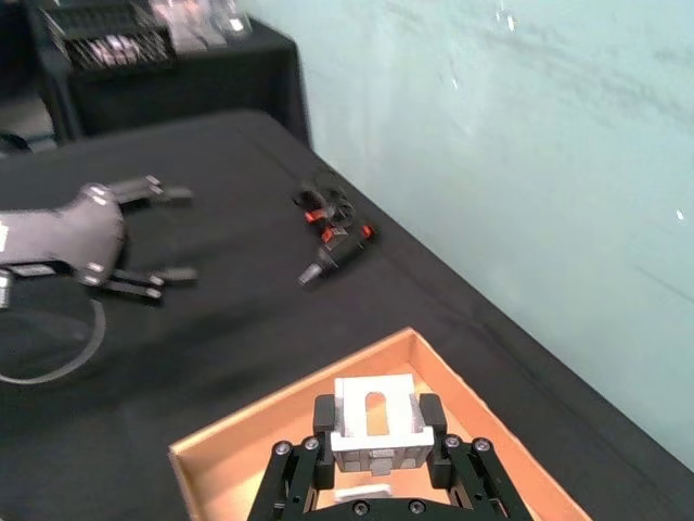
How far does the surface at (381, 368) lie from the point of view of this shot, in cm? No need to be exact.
36
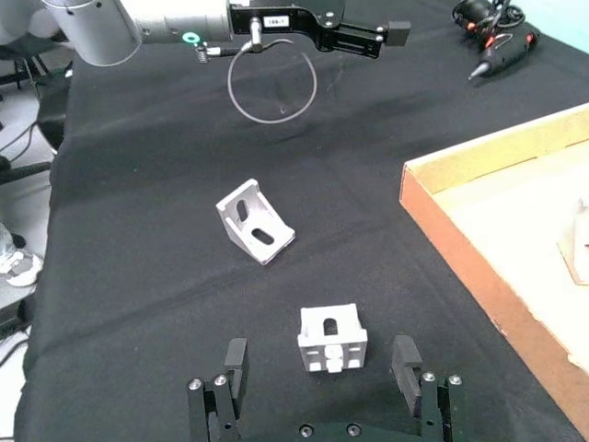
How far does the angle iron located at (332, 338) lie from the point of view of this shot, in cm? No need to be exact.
18
